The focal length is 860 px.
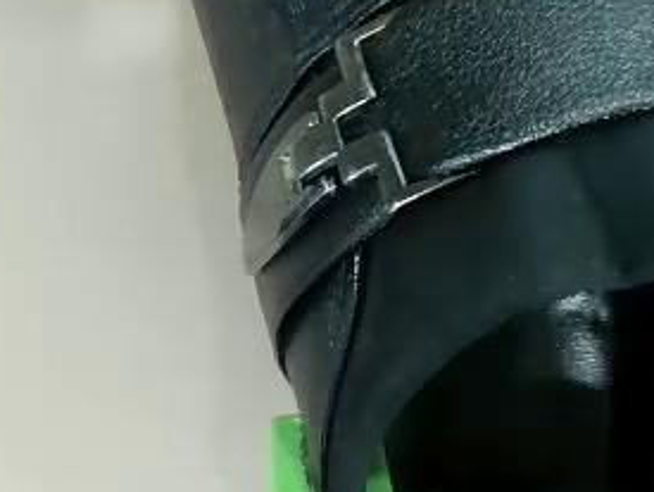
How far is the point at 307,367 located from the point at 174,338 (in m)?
0.080

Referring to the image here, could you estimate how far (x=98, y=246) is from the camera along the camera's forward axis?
0.177m

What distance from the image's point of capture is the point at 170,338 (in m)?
0.187

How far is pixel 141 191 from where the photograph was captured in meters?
0.174

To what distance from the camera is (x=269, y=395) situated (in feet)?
0.645

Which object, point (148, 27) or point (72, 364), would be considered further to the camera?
point (72, 364)

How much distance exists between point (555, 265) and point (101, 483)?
0.469ft

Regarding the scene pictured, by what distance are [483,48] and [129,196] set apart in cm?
9.8

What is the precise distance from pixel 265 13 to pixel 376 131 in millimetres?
26

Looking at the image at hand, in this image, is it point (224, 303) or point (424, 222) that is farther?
point (224, 303)

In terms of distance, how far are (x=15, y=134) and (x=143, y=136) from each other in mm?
26

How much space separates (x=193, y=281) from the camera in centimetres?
18.3

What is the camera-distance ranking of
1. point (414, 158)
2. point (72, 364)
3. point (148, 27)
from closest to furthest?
point (414, 158) → point (148, 27) → point (72, 364)

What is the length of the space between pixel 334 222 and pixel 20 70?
8.8cm

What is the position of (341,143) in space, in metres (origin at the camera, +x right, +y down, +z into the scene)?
(0.002, -0.012, 0.105)

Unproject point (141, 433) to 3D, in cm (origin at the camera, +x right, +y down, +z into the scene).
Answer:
(-4.3, 4.4, 19.5)

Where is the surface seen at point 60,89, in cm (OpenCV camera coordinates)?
(-5.2, -3.1, 16.4)

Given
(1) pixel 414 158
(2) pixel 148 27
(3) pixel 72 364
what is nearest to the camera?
(1) pixel 414 158

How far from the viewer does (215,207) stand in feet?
0.585

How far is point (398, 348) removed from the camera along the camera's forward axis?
102mm

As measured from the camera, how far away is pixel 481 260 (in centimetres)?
9.6

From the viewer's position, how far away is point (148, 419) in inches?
7.63
